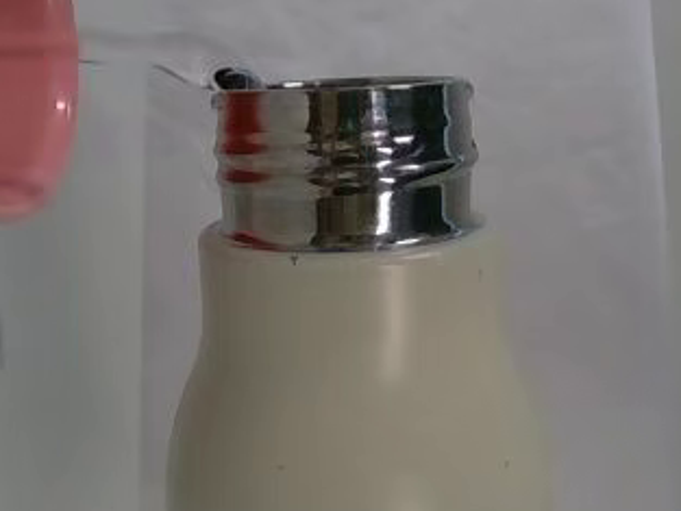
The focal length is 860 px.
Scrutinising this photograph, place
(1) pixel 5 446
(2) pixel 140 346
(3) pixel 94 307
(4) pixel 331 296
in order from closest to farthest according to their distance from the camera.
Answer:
(4) pixel 331 296, (1) pixel 5 446, (3) pixel 94 307, (2) pixel 140 346

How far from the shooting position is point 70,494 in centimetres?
32.4

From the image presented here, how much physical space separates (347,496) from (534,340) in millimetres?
407

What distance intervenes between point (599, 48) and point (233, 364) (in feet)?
1.565

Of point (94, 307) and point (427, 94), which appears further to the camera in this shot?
point (94, 307)

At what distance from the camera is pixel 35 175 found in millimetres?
147

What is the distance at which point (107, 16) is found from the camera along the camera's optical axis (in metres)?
0.397

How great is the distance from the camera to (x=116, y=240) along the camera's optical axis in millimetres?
385

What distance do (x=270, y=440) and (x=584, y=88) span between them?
467 mm

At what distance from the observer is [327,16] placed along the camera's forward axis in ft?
1.881

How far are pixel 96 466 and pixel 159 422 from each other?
8.3cm

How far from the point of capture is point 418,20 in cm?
56.5

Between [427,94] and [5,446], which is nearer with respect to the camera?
[427,94]

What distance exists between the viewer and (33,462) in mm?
296

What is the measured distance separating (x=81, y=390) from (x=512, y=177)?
30.3 centimetres

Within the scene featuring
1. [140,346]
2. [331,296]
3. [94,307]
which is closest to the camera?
[331,296]

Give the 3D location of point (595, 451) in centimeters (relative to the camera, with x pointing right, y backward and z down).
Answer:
(14.8, -49.1, 11.4)

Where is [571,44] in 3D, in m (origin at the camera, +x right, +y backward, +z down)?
(0.143, -0.549, -0.130)

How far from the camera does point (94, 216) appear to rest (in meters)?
0.363

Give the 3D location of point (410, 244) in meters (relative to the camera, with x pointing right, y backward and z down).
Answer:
(0.010, -0.122, -0.001)

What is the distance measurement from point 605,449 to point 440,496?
402mm

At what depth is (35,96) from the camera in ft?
0.518

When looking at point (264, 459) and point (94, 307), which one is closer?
point (264, 459)
